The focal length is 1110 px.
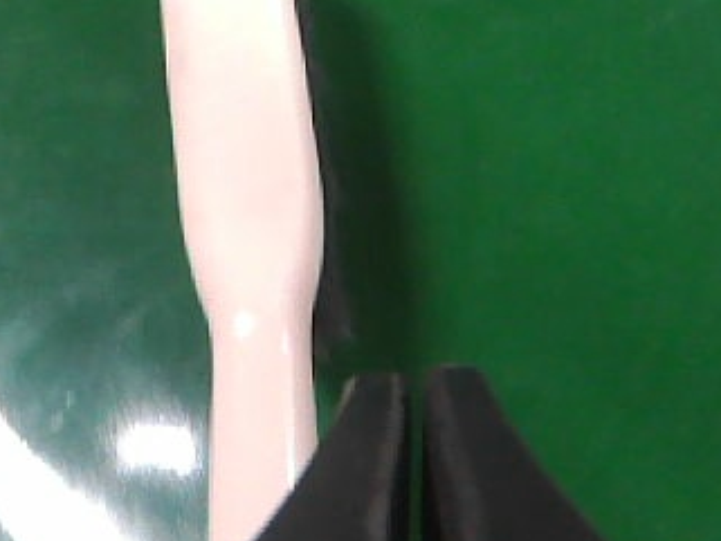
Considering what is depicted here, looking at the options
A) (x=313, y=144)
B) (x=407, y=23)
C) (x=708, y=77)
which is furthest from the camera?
(x=407, y=23)

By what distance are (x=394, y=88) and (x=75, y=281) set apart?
0.386 ft

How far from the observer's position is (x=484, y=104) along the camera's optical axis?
353 mm

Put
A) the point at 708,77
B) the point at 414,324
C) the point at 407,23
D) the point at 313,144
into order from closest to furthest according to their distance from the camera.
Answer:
the point at 313,144 → the point at 414,324 → the point at 708,77 → the point at 407,23

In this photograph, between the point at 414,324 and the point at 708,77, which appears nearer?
the point at 414,324

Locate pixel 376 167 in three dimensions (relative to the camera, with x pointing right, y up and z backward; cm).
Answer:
(0.5, 3.3, -35.0)

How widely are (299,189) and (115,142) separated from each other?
0.350 feet

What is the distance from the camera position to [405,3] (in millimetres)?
375

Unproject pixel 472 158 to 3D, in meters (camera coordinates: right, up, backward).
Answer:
(0.035, 0.035, -0.345)

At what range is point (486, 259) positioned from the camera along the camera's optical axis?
330 mm

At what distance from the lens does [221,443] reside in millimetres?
250

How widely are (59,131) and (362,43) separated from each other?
105mm

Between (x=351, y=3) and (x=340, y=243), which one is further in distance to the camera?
(x=351, y=3)

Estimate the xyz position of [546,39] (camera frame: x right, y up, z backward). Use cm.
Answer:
(6.2, 7.7, -36.1)

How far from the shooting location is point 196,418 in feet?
1.059

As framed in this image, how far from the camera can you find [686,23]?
356 millimetres

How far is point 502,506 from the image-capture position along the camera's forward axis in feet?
0.297

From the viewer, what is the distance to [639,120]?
343mm

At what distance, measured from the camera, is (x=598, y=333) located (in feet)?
1.037

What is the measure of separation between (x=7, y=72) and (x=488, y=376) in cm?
19.7

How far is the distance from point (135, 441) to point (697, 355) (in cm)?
15.9

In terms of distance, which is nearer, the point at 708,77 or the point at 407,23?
the point at 708,77

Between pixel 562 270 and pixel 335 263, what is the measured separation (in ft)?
0.223
